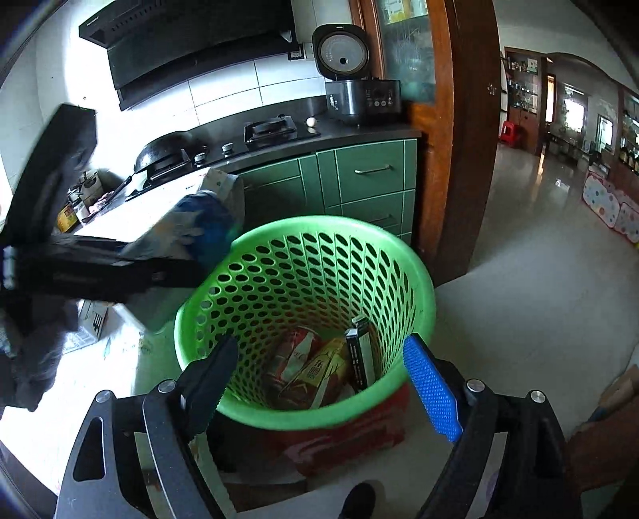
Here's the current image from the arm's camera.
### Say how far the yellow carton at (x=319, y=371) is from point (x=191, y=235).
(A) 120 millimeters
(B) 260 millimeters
(B)

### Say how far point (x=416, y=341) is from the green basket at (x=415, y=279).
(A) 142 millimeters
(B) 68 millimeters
(A)

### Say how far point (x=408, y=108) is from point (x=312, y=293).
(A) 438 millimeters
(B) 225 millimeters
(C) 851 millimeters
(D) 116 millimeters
(C)

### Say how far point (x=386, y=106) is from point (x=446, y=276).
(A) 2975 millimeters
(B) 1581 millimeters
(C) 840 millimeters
(C)

